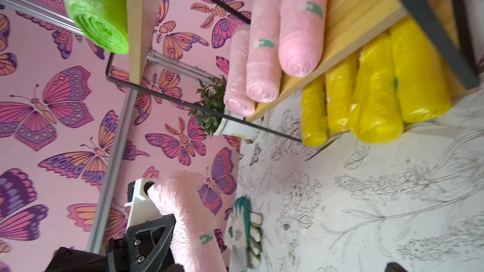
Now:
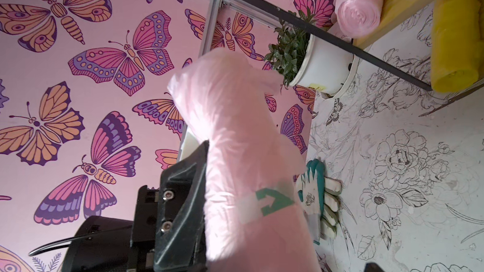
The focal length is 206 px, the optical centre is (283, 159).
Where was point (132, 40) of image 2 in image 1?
[42, 94]
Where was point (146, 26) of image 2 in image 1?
[60, 80]
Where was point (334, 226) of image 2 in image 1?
[258, 254]
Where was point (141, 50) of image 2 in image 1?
[53, 104]
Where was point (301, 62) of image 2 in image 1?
[220, 118]
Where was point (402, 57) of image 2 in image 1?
[293, 117]
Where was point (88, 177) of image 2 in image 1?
out of view
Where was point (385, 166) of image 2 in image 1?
[289, 199]
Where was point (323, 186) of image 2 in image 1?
[248, 220]
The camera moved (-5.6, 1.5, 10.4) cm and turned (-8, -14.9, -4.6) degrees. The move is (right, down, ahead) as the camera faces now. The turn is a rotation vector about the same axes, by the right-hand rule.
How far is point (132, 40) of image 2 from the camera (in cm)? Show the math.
Same point in image 1: (42, 94)
Lens distortion: small, but non-square pixels can throw off triangulation
Depth by eye ≈ 60.5 cm
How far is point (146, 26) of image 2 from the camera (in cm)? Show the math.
Same point in image 1: (60, 80)
Lens distortion: small, but non-square pixels can throw off triangulation
Depth by eye ≈ 61.8 cm
